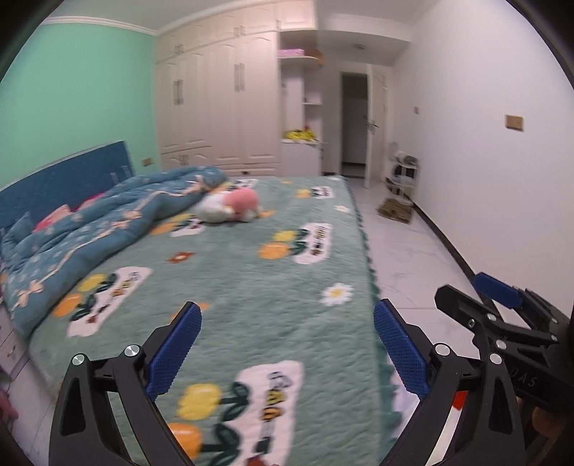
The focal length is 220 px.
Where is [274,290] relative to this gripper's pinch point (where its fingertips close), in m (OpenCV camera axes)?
(-0.025, 0.065, 0.366)

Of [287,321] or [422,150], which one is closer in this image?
[287,321]

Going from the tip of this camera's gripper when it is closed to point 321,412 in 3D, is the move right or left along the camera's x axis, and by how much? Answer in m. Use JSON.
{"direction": "right", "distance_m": 0.051}

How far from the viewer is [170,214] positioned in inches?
40.37

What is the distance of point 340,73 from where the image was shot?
282.0 cm

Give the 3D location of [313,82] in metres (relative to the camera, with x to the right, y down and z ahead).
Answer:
(0.334, -2.000, 2.123)

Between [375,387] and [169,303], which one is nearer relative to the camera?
[375,387]

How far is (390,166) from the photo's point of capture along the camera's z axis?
3.362m

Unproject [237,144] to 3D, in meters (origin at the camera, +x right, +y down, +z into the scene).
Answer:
(-0.529, -1.126, 2.202)

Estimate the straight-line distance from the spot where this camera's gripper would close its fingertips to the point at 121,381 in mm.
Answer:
100

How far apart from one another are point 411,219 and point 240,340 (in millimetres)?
2310

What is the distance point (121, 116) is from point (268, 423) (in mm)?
2793

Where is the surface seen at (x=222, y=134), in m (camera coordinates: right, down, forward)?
(-0.705, -1.252, 2.167)

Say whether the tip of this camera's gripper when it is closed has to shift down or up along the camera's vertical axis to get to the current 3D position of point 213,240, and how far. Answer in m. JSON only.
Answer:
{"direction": "up", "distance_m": 0.056}

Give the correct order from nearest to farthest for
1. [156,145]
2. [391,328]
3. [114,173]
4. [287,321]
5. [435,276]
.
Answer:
1. [391,328]
2. [287,321]
3. [435,276]
4. [114,173]
5. [156,145]

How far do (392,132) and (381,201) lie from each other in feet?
5.075

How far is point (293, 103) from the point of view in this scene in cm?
211.4

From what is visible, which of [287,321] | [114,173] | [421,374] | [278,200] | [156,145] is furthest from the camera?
[156,145]

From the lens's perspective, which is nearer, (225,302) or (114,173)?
(225,302)

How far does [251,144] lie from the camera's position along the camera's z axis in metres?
2.185

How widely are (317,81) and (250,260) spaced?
2595 millimetres

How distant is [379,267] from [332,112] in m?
3.017

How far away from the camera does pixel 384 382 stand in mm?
272

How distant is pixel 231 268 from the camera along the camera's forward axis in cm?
59.3

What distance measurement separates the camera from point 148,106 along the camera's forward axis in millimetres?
1926

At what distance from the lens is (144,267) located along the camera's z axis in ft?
2.031

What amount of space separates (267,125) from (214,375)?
7.515 feet
